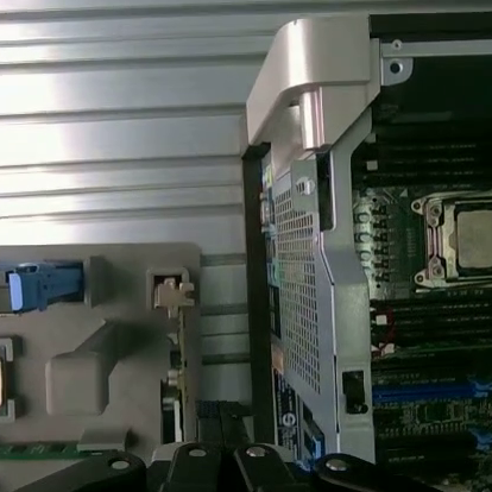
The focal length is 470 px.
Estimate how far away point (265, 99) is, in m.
0.252
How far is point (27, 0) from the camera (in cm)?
36.5
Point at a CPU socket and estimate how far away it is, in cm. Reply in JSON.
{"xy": [477, 229], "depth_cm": 35.5}
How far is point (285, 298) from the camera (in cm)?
30.3
